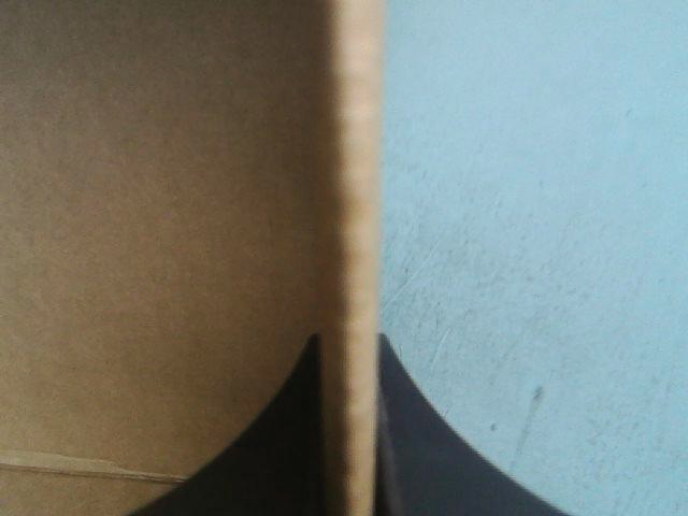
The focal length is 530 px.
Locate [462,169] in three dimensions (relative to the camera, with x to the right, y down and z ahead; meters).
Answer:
(0.088, -0.047, 0.391)

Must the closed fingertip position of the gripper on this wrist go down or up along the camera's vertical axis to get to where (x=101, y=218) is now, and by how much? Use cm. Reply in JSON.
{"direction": "up", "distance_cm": 3.6}

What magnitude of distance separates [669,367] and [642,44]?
242 millimetres

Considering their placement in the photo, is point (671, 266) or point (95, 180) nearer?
point (95, 180)

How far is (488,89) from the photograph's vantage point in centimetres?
40.2

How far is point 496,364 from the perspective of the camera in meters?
0.366

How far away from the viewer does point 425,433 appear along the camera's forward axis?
0.080 m

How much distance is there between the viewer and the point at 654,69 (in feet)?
1.346

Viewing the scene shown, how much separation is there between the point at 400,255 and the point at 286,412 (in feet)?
0.973

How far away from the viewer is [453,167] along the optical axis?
391mm

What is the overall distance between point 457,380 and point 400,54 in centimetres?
24.1

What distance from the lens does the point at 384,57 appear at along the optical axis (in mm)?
402

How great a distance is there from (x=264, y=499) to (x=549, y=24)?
17.08 inches

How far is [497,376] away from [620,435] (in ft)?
0.294

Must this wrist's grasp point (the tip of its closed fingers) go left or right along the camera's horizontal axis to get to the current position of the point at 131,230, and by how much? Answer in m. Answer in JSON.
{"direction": "left", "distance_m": 0.064}

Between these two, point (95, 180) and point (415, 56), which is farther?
point (415, 56)

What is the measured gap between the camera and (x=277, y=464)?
0.071 m

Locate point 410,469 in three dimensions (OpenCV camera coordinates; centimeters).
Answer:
(0.9, 3.1, 7.0)

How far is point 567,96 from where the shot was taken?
0.404 m

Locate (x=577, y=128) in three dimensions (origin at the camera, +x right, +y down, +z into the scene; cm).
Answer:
(17.6, -7.8, 40.0)

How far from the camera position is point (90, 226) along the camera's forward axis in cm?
15.8

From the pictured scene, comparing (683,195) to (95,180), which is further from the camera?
(683,195)

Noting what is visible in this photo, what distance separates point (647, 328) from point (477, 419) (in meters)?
0.137

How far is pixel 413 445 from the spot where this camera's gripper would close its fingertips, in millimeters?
47

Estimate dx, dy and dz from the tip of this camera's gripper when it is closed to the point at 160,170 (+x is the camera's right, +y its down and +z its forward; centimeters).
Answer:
(-5.4, -5.0, 3.1)
